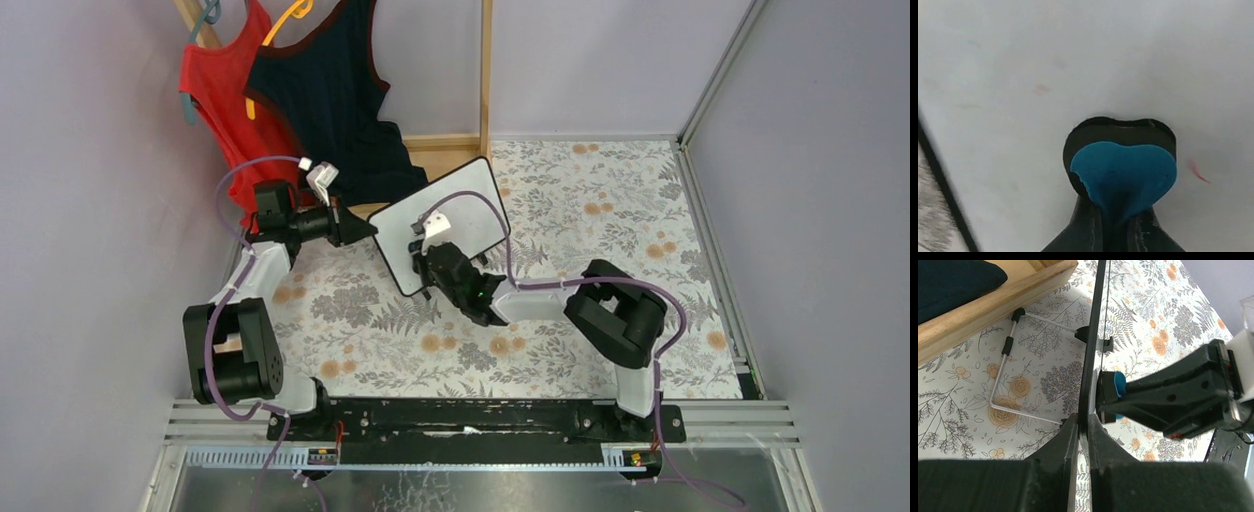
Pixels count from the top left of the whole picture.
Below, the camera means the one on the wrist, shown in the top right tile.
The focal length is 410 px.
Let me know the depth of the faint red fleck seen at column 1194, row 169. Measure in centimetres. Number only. 14.3
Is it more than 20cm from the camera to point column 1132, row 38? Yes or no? no
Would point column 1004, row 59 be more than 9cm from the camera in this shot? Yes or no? yes
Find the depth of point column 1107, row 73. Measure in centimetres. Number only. 12.9
